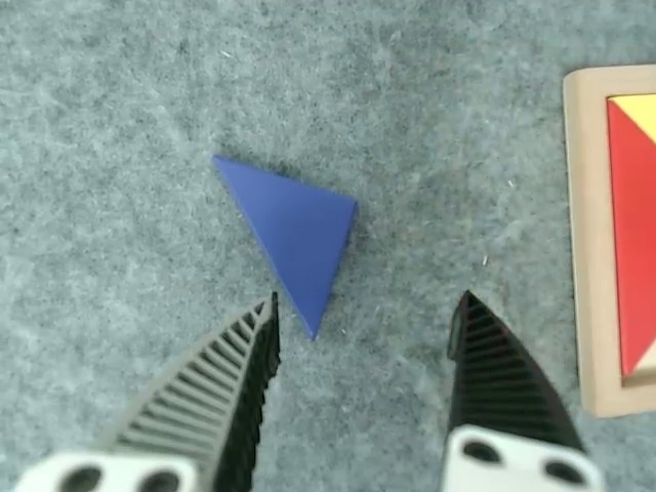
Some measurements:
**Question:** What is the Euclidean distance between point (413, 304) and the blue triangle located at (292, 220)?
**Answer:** Approximately 2.1 in.

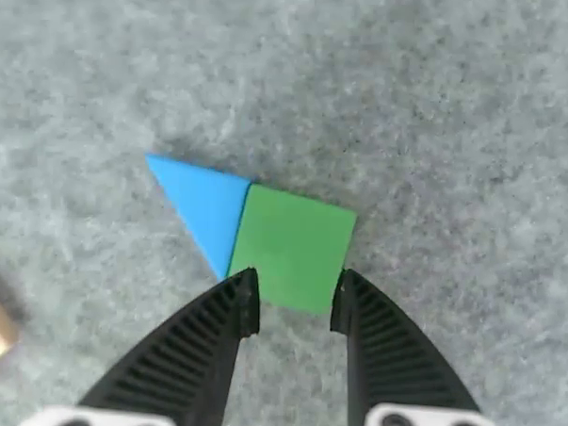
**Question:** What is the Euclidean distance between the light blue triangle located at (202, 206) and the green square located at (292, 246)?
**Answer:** Approximately 1.2 in.

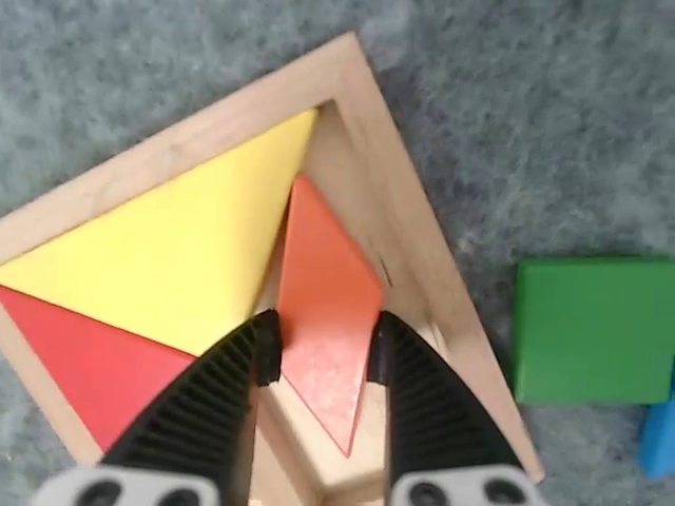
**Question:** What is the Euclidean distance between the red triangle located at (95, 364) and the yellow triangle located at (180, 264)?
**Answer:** Approximately 1.5 in.

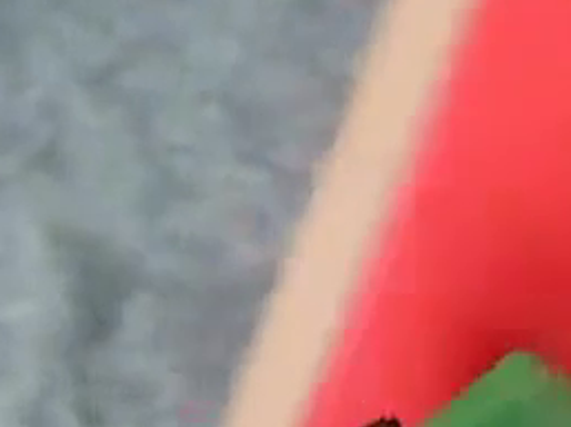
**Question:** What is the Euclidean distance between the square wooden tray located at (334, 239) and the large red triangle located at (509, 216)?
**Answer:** Approximately 0.9 in.

